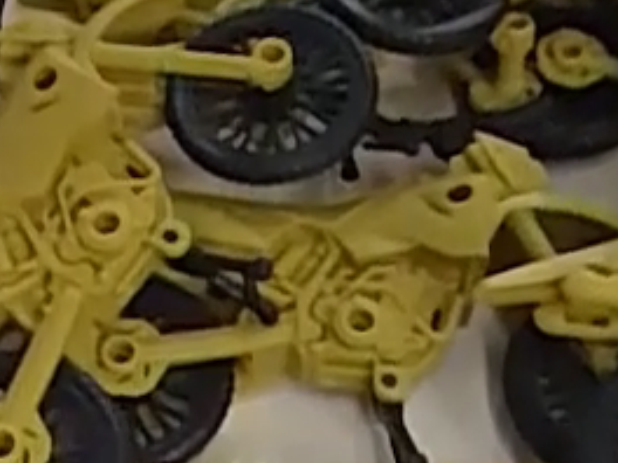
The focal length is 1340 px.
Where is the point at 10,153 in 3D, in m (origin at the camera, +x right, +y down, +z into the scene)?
(-0.052, -0.014, 0.232)

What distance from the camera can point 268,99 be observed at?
9.74 inches

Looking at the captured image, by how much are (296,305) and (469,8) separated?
68mm

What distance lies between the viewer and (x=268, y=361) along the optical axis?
23.9 cm

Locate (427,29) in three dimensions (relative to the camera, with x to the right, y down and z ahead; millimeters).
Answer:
(22, -38, 254)

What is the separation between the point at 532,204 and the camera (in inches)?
9.85

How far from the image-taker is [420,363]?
23.6cm

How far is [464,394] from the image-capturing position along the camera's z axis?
0.832 feet

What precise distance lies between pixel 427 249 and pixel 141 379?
0.056 meters

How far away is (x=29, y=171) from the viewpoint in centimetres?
22.9

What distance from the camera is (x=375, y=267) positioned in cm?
24.2

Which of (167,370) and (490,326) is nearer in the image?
(167,370)

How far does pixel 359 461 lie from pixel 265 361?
2.5cm

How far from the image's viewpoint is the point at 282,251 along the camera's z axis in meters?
0.244

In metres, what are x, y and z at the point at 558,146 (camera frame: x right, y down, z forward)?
(0.050, -0.018, 0.281)

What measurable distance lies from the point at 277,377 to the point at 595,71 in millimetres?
96

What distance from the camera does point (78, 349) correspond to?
0.731ft

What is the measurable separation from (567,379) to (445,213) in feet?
0.115

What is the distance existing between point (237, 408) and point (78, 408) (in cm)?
3.6
